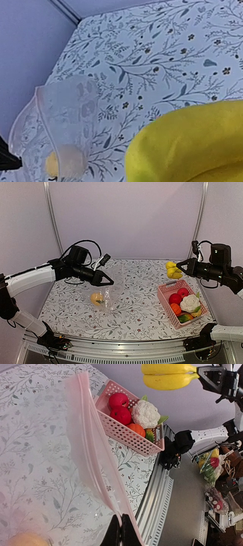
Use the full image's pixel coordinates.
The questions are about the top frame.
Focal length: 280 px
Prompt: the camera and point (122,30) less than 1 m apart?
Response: yep

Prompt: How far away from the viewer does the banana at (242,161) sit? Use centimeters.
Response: The depth is 14.0 cm.

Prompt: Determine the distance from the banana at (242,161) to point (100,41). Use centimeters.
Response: Around 74.1 cm.

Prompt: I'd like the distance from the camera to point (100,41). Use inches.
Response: Close to 33.3 in.

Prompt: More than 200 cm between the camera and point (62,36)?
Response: nope

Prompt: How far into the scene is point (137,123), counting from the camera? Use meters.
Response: About 0.582 m.

